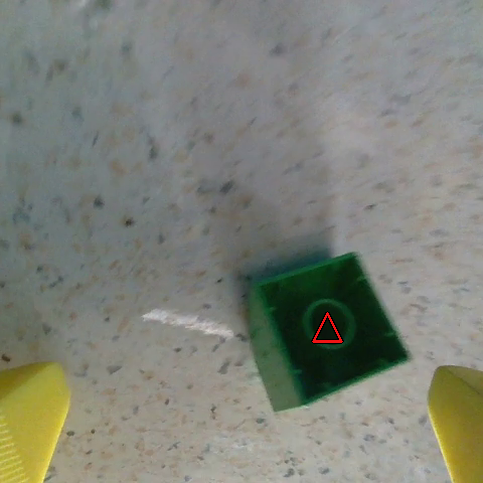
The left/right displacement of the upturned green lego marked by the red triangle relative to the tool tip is 0.022 m right.
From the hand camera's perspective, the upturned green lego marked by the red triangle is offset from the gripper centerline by 0.004 m up.
